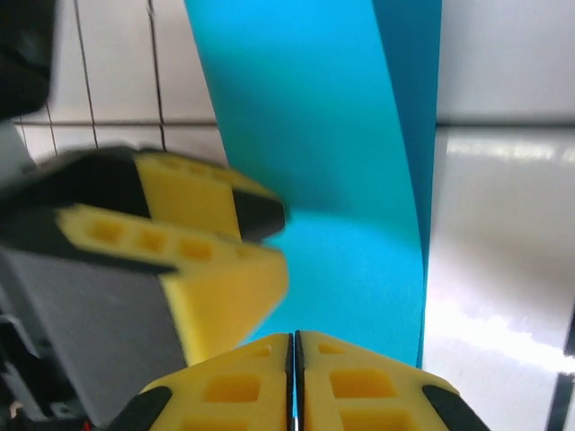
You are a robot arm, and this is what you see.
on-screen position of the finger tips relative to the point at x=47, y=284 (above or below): below
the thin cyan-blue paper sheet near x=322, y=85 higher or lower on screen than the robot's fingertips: higher
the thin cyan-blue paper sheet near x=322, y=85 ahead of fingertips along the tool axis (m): 0.06
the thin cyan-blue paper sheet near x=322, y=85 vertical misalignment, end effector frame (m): up 0.06
